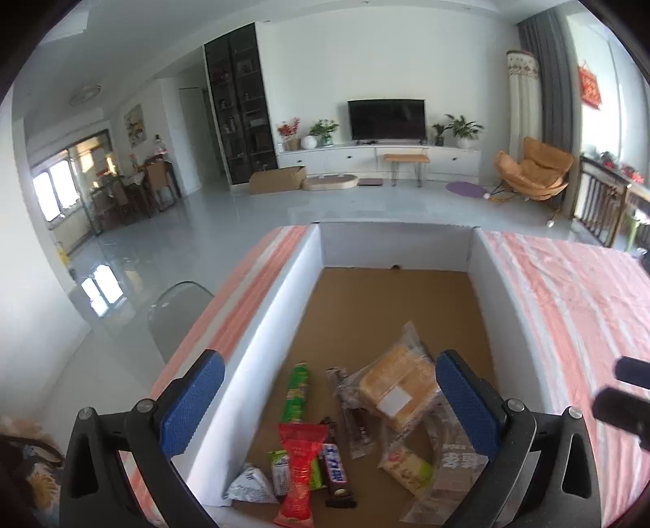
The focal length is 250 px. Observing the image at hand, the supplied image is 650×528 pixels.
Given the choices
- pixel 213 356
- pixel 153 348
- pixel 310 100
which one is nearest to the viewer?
pixel 213 356

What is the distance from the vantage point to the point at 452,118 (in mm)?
2127

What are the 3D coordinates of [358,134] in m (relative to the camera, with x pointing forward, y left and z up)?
(2.522, -0.347, 1.660)

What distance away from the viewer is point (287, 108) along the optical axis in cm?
246.7

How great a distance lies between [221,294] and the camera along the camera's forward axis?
46.0 centimetres

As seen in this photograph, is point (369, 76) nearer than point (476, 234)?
No

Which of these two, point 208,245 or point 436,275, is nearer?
point 436,275

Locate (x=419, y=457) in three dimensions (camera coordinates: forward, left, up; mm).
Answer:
(188, -89, -174)

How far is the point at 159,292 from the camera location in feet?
5.254

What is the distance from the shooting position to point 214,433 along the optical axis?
170 millimetres

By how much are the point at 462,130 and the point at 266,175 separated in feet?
7.543

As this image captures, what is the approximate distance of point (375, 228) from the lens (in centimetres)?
41.7

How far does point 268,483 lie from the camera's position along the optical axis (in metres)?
0.176

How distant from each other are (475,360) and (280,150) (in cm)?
307.4

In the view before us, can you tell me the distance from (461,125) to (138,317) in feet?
11.632

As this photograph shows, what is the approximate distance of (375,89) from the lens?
215.5 cm

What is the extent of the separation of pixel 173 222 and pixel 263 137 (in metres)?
1.542
